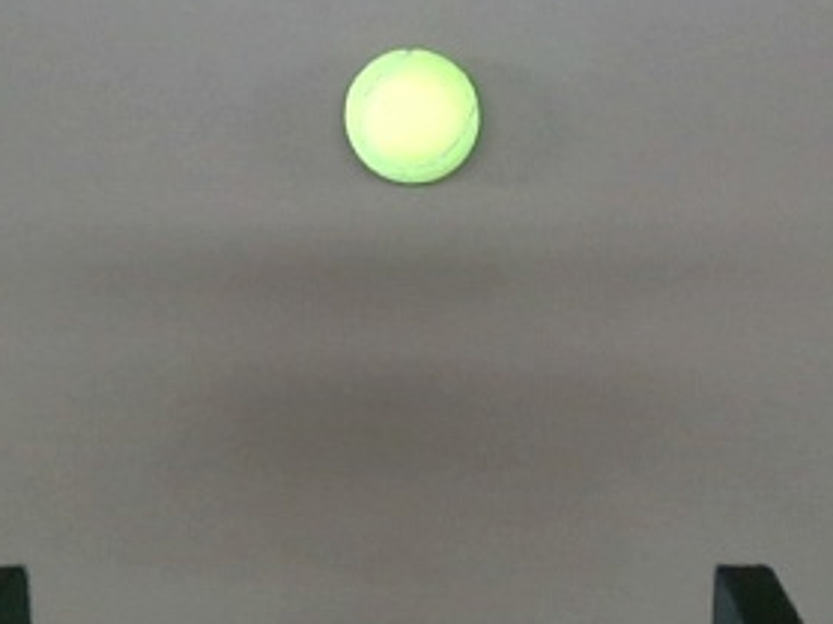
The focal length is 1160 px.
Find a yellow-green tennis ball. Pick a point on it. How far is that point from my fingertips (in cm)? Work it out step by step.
Where the fingertips would meet: pixel (375, 585), depth ≈ 16.4 cm
Yellow-green tennis ball: pixel (410, 103), depth ≈ 55.3 cm
Forward = object depth − fingertip depth = 55.3 − 16.4 = 38.9 cm
Right of the fingertips ≈ -0.8 cm
Down from the fingertips ≈ -8.3 cm
Distance = √(forward² + right² + down²) = √(38.9² + (-0.8)² + (-8.3)²) = 39.8 cm
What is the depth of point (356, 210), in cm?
60.9
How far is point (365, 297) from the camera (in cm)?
61.5
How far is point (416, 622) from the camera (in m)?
0.638
